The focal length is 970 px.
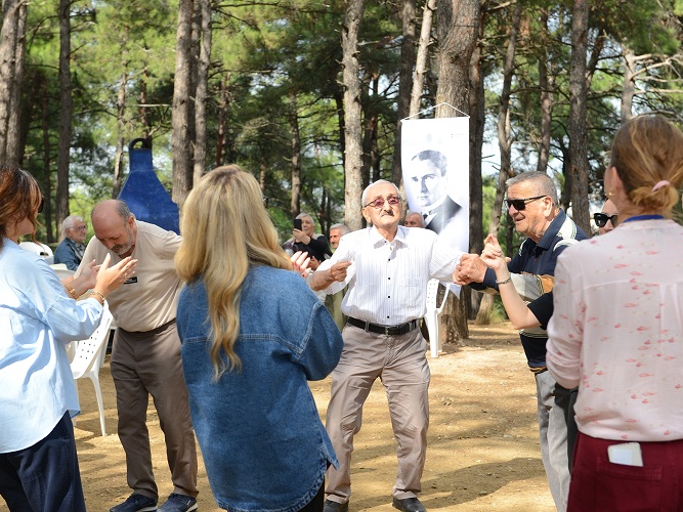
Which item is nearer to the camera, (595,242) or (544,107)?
(595,242)

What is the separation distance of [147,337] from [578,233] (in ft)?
8.49

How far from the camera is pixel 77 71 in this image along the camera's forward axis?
3087 centimetres

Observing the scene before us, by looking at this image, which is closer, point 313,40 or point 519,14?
point 519,14

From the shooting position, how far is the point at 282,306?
9.71 ft

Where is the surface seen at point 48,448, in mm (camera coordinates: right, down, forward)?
(-1027, 674, 3400)

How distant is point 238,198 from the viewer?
297 centimetres

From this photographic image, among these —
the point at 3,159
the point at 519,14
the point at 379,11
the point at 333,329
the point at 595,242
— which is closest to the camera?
the point at 595,242

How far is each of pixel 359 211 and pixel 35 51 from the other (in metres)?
17.3

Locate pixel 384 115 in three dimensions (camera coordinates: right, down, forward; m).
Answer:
(1.32, -4.31, 29.71)

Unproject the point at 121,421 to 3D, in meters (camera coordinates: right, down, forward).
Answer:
(-1.33, 1.00, 5.86)

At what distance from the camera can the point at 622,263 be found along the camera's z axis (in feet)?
8.33

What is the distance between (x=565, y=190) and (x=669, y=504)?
32345 mm

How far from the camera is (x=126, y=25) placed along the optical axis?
2733cm

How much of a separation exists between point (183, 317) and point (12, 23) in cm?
1490

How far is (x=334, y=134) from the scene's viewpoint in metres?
38.8

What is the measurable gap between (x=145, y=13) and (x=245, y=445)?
81.7ft

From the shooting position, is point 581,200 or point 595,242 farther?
point 581,200

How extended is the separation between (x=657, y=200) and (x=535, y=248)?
2.12 meters

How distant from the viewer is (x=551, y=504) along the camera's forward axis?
596 centimetres

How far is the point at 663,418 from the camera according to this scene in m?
2.51

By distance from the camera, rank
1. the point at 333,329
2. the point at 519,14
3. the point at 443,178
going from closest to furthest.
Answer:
the point at 333,329 < the point at 443,178 < the point at 519,14

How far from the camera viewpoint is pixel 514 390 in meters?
10.5
